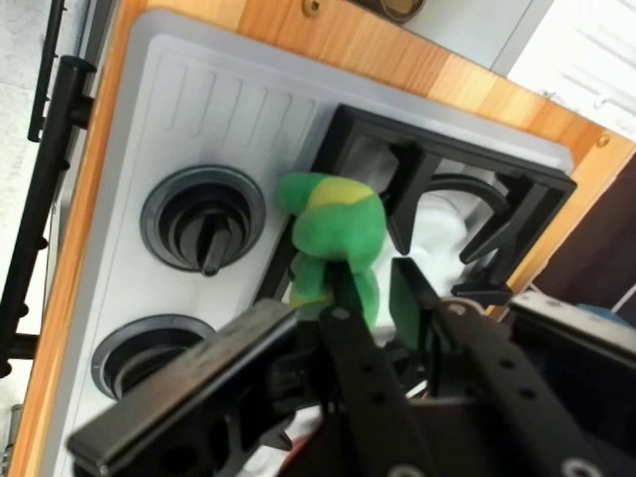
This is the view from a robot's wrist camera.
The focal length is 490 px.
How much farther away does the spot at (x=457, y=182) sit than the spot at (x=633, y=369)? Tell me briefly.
The range offset of the spot at (x=457, y=182) beyond the spot at (x=633, y=369) is 10.2 centimetres.
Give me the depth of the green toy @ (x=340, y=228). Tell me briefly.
In this image, the depth of the green toy @ (x=340, y=228) is roughly 15.2 centimetres.
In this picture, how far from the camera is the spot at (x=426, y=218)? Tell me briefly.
From the viewpoint of this photo, the spot at (x=426, y=218) is 22.0 centimetres away.
